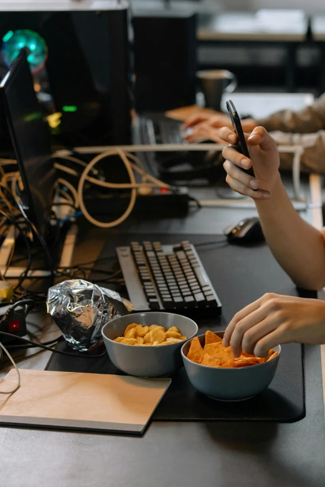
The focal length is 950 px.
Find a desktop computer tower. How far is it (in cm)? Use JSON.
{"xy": [164, 61], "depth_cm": 328.9}
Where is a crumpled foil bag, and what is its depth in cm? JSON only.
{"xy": [84, 311], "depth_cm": 159.3}
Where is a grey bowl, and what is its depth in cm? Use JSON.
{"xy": [230, 376], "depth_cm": 142.3}
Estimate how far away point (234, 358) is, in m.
1.47
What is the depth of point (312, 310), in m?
1.50
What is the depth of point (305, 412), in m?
1.44
